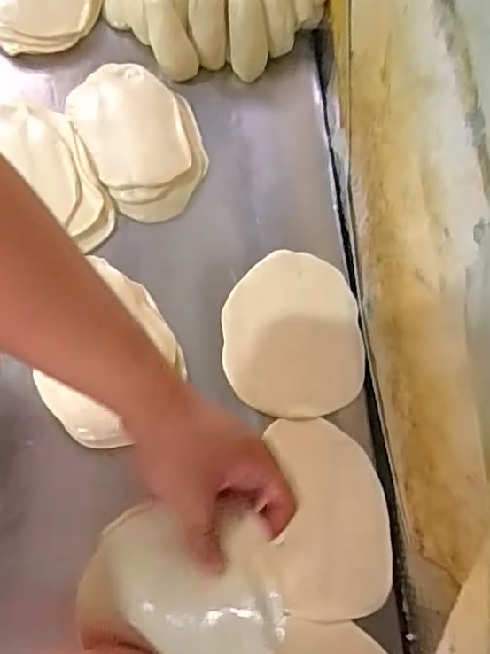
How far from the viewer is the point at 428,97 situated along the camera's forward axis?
50.1cm

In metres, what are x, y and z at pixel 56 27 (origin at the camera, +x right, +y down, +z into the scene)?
(-0.247, -0.391, 0.718)

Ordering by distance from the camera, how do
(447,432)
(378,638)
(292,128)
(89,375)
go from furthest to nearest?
(292,128)
(378,638)
(447,432)
(89,375)

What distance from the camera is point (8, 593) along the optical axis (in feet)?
1.80

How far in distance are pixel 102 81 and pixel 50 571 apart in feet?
1.90

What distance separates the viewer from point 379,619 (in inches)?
23.06

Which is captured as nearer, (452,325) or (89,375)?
(89,375)

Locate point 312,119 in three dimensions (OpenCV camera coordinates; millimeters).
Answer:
(88, -273, 748)

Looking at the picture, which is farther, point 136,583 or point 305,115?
point 305,115

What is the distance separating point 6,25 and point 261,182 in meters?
0.39

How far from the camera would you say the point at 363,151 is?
669mm

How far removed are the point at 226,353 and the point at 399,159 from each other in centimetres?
27.6

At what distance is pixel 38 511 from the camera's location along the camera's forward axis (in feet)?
1.90

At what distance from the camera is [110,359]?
0.37m

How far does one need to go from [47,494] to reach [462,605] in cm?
40.7

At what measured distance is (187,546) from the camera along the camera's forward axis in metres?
0.42

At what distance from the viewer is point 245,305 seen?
68.1 centimetres

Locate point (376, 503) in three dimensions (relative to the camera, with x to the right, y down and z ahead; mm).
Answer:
(138, 187, 628)

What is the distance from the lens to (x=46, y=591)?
556 mm

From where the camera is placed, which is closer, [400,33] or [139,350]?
[139,350]

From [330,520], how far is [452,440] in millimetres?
185

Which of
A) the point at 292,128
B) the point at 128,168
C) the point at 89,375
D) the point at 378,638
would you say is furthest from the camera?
the point at 292,128

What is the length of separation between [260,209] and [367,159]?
14.1cm
